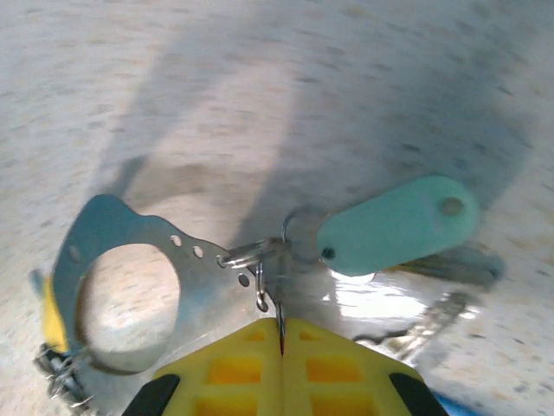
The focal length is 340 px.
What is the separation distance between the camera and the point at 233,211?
12.8 centimetres

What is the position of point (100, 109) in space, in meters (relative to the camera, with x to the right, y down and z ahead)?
(-0.075, -0.043, 0.142)

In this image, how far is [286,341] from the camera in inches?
3.02

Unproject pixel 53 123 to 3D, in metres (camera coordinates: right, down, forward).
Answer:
(-0.105, -0.041, 0.156)

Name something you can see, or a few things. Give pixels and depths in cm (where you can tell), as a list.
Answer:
- pale teal-headed key (397, 227): 10.0 cm
- keyring (131, 251)

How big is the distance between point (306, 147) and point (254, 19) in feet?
0.143

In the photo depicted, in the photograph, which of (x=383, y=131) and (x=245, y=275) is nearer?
(x=383, y=131)

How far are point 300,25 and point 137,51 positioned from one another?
6.6cm

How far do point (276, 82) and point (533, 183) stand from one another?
0.078 meters

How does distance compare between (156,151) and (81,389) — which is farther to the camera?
(81,389)

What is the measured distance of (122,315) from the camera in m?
0.171

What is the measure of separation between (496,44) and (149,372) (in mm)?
191

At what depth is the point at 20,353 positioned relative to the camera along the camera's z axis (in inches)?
8.87

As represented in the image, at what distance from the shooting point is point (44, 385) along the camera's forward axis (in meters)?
0.223

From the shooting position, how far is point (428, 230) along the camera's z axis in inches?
3.82

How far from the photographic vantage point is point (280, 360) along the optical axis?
2.69 inches

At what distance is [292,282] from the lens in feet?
0.409
